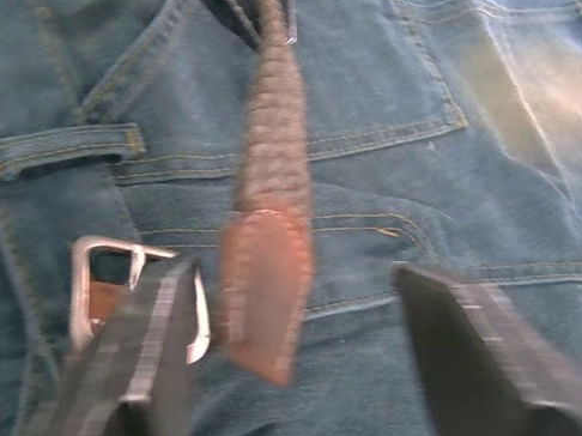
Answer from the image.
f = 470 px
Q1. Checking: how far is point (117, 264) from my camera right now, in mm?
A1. 152 mm.

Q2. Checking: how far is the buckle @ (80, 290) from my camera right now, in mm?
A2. 129 mm.

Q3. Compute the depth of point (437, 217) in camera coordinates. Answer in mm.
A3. 231 mm.

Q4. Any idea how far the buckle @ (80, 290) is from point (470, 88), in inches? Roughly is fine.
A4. 10 in.

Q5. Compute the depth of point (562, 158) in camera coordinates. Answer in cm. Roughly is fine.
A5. 29 cm.

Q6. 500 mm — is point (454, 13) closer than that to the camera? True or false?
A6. True.

